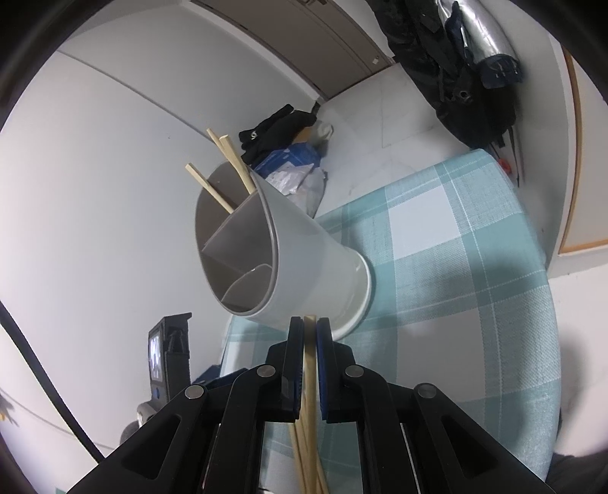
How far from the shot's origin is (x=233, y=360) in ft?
1.136

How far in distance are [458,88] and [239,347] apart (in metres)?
0.545

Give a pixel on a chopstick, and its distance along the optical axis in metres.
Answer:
[310,380], 0.114 metres

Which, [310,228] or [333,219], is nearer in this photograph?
[310,228]

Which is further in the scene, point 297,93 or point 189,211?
point 297,93

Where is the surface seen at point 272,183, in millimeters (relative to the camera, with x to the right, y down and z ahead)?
(-221, -462, 1279)

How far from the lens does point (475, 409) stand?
0.368 feet

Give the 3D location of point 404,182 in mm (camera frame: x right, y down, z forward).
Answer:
(118, -103, 269)

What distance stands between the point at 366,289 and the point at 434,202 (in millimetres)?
121

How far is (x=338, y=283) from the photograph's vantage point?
20.0 cm

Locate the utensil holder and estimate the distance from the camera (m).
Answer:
[312,258], 0.180 m

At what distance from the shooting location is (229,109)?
1.302 metres

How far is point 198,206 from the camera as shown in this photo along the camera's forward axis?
0.218 meters

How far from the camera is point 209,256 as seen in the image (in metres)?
0.225

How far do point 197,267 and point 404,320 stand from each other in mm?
1073

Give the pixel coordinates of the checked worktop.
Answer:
[475, 266]

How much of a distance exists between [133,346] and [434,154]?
151.6cm

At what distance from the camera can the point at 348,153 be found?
1.242m

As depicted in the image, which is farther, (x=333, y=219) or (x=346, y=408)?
(x=333, y=219)

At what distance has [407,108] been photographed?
105.5 centimetres
